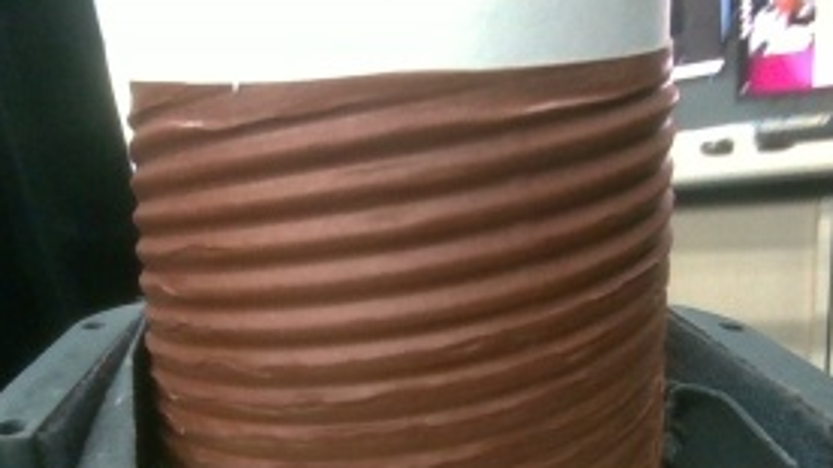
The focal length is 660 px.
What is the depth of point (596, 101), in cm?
6.1
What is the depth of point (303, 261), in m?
0.060
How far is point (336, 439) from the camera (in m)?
0.063
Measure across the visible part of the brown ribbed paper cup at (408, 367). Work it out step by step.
Actual size ≈ 5.8 cm
Endpoints: (157, 385), (662, 350)
Apparent size = √((662 - 157)² + (385 - 350)²) = 506 px
